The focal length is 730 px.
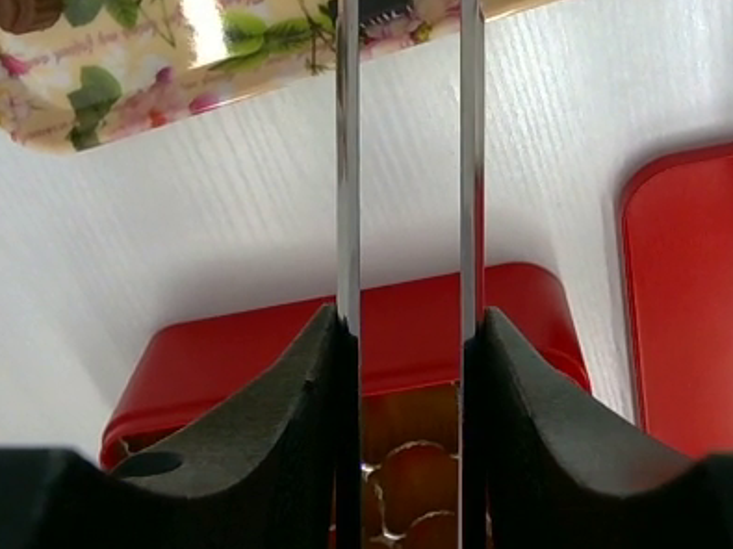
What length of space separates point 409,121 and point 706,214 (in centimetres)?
11.9

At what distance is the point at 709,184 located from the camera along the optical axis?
0.260 m

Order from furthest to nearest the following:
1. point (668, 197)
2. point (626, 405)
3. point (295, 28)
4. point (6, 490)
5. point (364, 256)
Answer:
1. point (626, 405)
2. point (364, 256)
3. point (668, 197)
4. point (295, 28)
5. point (6, 490)

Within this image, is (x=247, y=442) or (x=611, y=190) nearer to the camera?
(x=247, y=442)

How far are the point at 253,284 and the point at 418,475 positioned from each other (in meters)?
0.102

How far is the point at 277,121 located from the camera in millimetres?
262

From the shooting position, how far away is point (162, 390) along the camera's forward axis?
0.281 metres

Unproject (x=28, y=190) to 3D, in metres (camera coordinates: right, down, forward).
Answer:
(-0.128, -0.032, 0.286)

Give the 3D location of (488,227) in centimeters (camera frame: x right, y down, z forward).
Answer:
(4.8, -1.8, 28.0)

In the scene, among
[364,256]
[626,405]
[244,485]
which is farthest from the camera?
[626,405]

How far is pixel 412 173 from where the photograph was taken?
27.0cm

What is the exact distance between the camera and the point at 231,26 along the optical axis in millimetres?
241

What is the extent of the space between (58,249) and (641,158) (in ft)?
0.754

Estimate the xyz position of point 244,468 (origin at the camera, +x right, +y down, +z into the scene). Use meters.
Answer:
(-0.012, 0.018, 0.072)

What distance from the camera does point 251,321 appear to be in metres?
0.304

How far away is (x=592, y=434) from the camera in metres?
0.083

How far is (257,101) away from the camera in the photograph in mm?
259

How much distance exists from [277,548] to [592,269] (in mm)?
243

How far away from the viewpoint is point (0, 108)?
0.827 ft

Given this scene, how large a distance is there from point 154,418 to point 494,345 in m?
0.185

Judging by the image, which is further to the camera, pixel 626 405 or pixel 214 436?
pixel 626 405

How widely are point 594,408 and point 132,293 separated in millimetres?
253

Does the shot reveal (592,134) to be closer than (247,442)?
No
